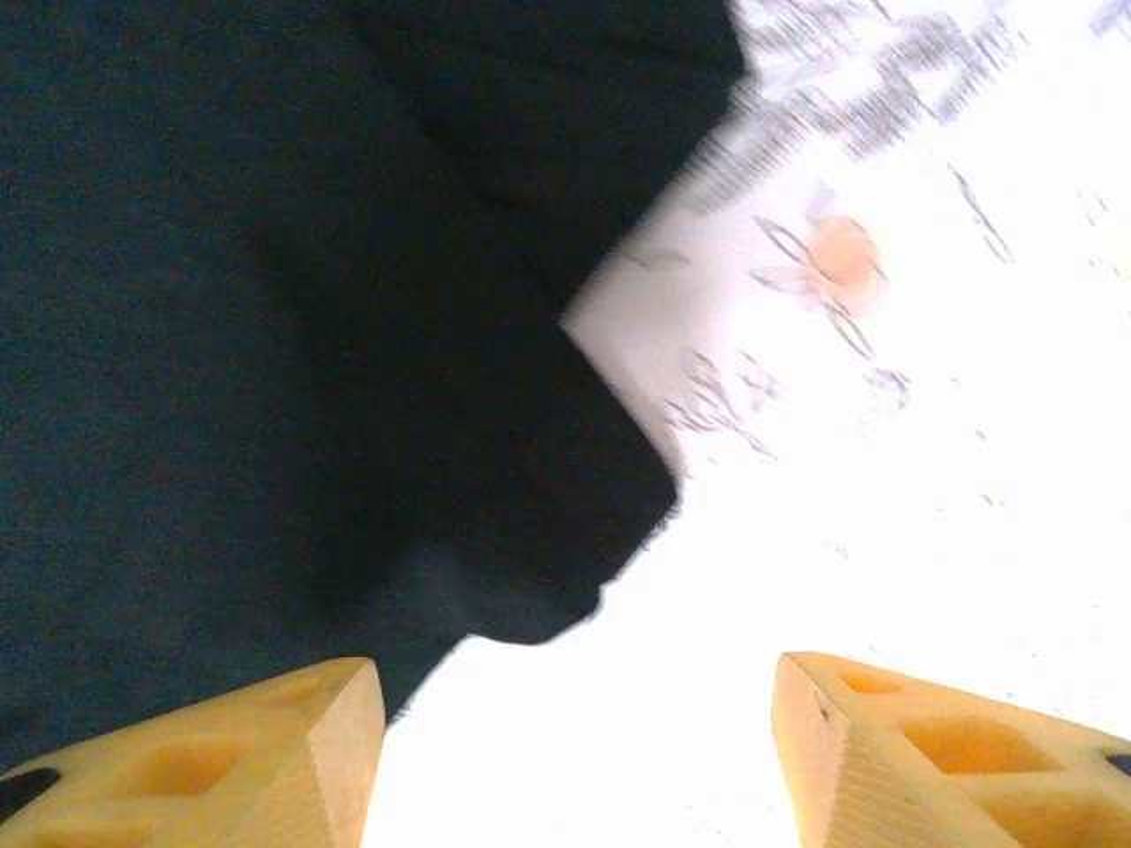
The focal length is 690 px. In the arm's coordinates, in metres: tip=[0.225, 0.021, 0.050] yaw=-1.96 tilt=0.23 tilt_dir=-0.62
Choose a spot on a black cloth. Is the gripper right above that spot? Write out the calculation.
Black cloth: at (308, 431)
Going straight down, the gripper lands at: (565, 574)
Gap right in the image ≈ -0.044 m
Gap up in the image ≈ 0.029 m
Image right, in the arm's axes = (cos(yaw), sin(yaw)) = (cos(-1.96), sin(-1.96)) = (-0.379, -0.925)
Image up, in the arm's axes = (-sin(yaw), cos(yaw)) = (0.925, -0.379)
Move = gap right · image right + gap up · image up = -0.044 · (-0.379, -0.925) + 0.029 · (0.925, -0.379) = (0.044, 0.030) m
New position = tip + move = (0.225, 0.021) + (0.044, 0.030) = (0.269, 0.051) m
Length of the move = √(0.044² + 0.030²) = 0.053 m
Lined up (within 0.02 m)? 0.053 ≥ 0.02, so no
